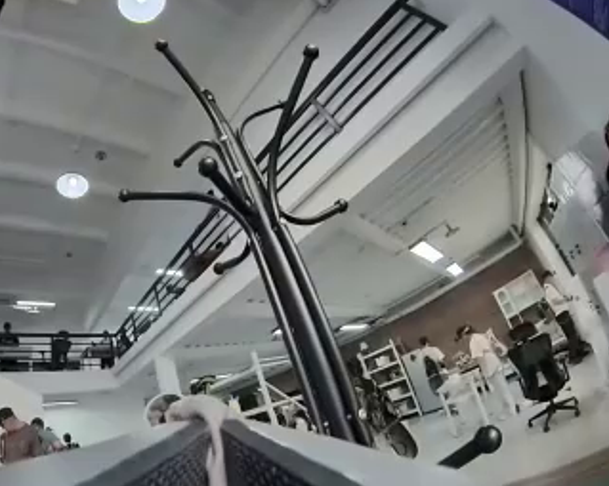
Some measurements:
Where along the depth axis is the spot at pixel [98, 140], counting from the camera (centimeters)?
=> roughly 432.1 centimeters
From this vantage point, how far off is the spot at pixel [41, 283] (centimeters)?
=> roughly 577.8 centimeters
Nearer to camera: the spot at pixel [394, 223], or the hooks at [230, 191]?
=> the hooks at [230, 191]
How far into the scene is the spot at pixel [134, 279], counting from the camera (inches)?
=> roughly 252.8 inches
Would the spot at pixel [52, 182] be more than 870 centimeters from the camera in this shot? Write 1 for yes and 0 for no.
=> 0
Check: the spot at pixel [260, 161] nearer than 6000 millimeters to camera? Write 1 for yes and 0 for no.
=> 1
